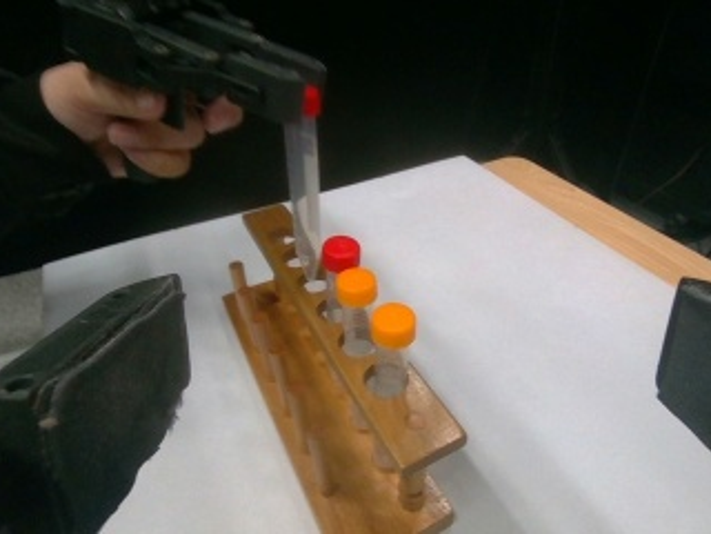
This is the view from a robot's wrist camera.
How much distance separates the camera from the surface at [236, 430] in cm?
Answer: 32.4 cm
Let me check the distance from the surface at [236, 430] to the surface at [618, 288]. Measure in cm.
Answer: 33.8 cm
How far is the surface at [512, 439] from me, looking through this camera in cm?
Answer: 30.8 cm
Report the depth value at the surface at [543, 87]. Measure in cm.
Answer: 144.4 cm
